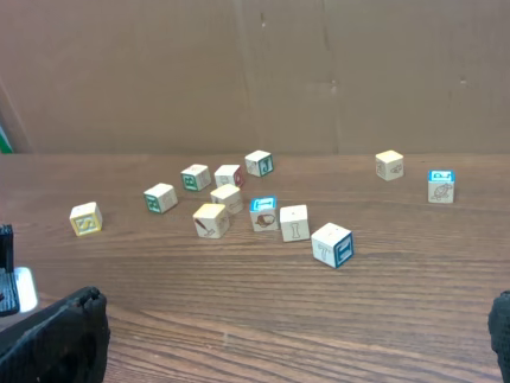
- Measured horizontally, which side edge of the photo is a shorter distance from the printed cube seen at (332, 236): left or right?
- right
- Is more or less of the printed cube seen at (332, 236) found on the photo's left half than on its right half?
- less
